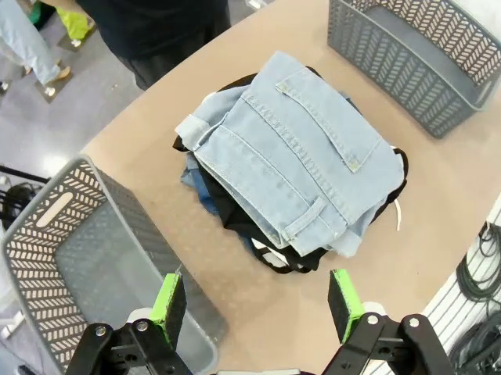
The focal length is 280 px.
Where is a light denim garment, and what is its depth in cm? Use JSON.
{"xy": [298, 158], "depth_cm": 29.4}
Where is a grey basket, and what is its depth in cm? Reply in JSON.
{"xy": [423, 50], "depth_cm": 45.1}
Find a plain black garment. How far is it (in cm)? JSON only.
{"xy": [138, 29], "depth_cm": 51.7}
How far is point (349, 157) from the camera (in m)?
0.30
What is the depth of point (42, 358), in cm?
119.2
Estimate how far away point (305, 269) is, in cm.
33.7
